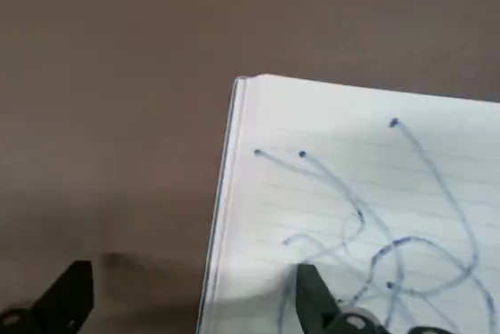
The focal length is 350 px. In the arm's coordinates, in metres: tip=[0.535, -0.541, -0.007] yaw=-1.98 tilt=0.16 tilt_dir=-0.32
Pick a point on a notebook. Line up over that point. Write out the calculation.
Notebook: at (369, 185)
Going straight down, the gripper lands at: (196, 267)
Gap right in the image ~ 0.073 m
Gap up in the image ~ 0.037 m
Image right, in the arm's axes = (cos(yaw), sin(yaw)) = (cos(-1.98), sin(-1.98)) = (-0.398, -0.917)
Image up, in the arm's axes = (-sin(yaw), cos(yaw)) = (0.917, -0.398)
Move = gap right * image right + gap up * image up = 0.073 * (-0.398, -0.917) + 0.037 * (0.917, -0.398) = (0.005, -0.082) m
Target = tip + move = (0.535, -0.541) + (0.005, -0.082) = (0.540, -0.623) m
Length of the move = sqrt(0.005**2 + (-0.082)**2) = 0.082 m
Lined up already (within 0.02 m)? 0.082 >= 0.02, so no
